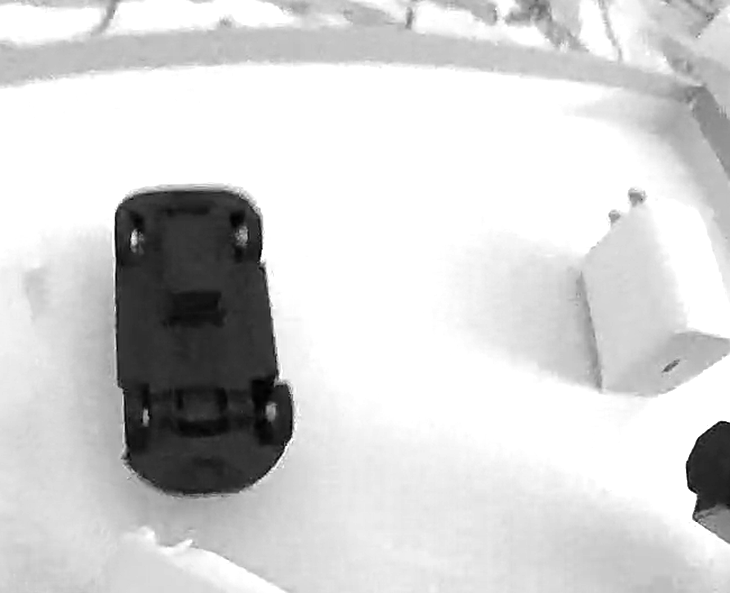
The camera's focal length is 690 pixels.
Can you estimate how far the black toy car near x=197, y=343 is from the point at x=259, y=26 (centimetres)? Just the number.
10.6
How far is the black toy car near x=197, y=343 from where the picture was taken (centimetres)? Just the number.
14.4
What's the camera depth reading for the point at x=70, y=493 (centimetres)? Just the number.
14.3
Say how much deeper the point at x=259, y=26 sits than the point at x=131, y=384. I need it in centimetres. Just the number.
6.0
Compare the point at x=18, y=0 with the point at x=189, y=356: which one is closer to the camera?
point at x=189, y=356
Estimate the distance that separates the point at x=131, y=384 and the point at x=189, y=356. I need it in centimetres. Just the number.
1.4
